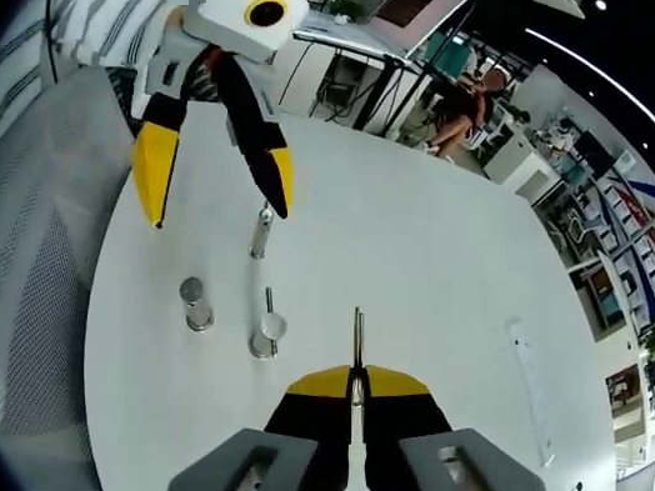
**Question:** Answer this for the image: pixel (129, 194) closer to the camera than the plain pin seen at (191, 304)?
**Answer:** No.

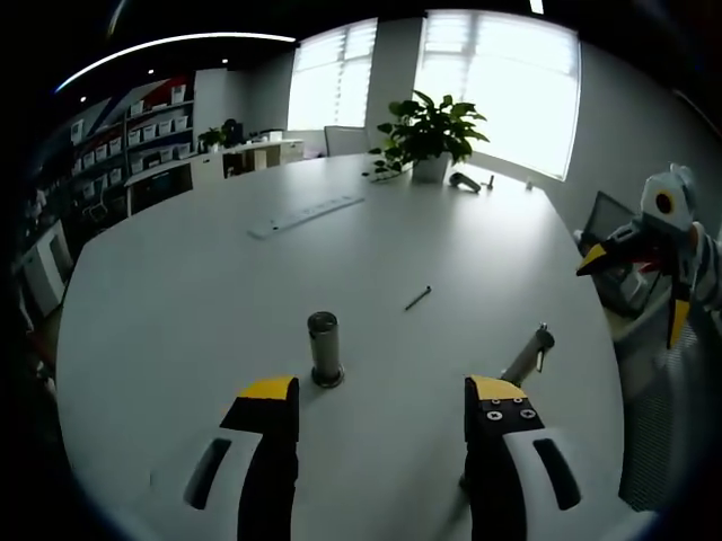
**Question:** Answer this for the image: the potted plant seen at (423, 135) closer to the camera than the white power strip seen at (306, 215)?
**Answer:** No.

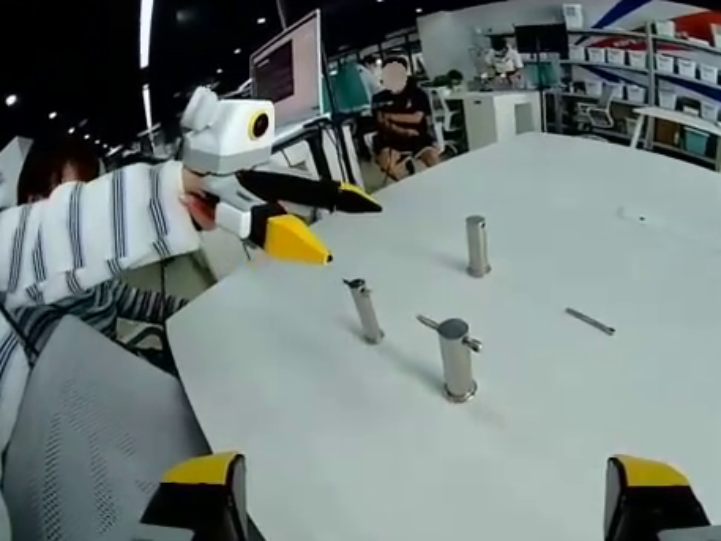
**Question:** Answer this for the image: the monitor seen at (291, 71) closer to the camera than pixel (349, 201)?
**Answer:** No.

